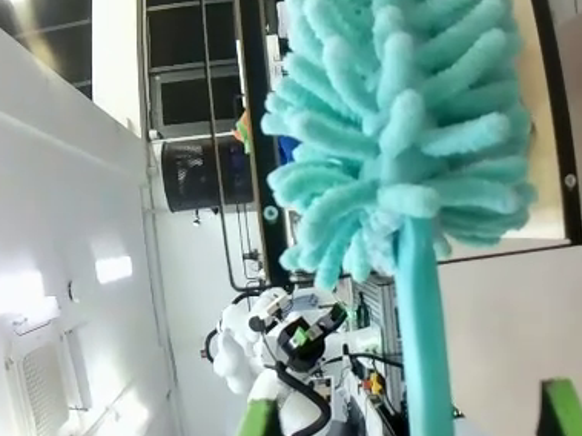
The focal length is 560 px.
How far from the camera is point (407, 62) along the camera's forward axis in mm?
127

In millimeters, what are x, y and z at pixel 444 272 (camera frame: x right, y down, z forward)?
(287, 101, 1016)

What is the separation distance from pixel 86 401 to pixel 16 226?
131.4 centimetres

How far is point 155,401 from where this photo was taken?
5.113 meters

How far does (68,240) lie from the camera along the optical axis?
3711 millimetres

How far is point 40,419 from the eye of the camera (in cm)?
278.8

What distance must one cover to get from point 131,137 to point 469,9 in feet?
19.120

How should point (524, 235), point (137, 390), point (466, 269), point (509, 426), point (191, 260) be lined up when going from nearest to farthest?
point (524, 235) < point (509, 426) < point (466, 269) < point (137, 390) < point (191, 260)

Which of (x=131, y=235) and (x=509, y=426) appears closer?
(x=509, y=426)

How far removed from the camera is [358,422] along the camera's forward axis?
285.4cm

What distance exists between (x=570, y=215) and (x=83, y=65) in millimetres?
6081

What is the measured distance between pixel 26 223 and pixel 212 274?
2.959 metres

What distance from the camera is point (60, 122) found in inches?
148.21

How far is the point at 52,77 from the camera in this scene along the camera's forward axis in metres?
3.669

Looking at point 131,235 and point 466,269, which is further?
point 131,235

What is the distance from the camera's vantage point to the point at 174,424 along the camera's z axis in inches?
220.90

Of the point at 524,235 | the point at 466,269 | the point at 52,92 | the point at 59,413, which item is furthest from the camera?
the point at 52,92

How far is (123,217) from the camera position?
512.6 centimetres

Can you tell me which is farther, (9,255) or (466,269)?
(9,255)

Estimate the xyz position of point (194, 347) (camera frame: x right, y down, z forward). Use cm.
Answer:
(-105.6, 138.3, 584.9)

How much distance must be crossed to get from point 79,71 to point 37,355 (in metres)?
3.680

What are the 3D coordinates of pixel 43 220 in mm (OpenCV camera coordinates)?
(-1574, -2, 3326)

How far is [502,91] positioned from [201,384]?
6107mm
